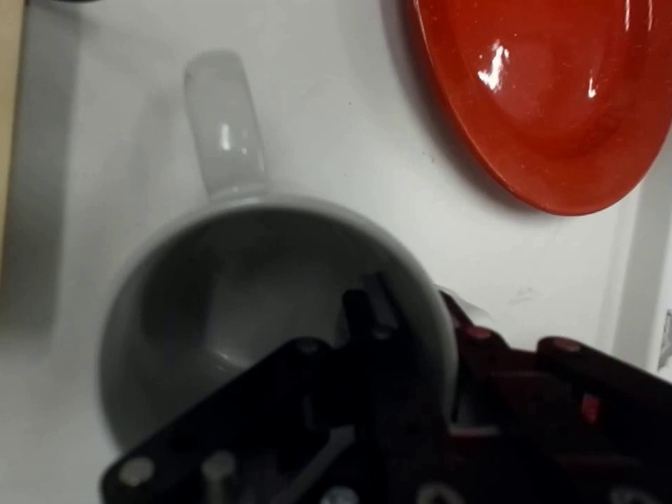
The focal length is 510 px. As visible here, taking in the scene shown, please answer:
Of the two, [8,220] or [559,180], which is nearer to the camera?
[8,220]

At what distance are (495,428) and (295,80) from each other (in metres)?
0.169

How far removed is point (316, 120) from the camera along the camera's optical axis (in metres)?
0.231

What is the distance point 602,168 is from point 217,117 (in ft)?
0.792

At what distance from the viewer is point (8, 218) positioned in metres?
0.167

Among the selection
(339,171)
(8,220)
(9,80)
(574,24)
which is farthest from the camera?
(574,24)

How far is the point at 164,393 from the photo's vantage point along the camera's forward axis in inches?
6.21

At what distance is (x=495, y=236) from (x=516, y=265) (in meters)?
0.026

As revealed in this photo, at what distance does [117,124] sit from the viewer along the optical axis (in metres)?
0.184

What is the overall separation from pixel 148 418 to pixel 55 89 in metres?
0.116

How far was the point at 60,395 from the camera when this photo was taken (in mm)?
181

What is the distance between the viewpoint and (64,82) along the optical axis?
173mm

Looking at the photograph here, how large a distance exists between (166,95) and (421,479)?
16.9 centimetres

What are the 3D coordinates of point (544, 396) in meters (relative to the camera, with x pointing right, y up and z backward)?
(0.040, -0.028, -0.101)

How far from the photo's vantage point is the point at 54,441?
181 mm

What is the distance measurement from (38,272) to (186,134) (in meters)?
0.075

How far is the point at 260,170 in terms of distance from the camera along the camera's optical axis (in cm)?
21.5

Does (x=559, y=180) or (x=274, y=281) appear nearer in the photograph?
(x=274, y=281)

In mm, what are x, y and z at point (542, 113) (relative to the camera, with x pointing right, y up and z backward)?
(122, 82, -313)

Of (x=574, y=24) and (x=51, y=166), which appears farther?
(x=574, y=24)

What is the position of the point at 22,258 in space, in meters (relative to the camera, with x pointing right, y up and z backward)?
(-0.109, -0.002, -0.171)

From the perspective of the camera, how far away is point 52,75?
0.562ft

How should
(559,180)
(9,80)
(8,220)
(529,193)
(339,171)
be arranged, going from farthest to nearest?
1. (559,180)
2. (529,193)
3. (339,171)
4. (8,220)
5. (9,80)
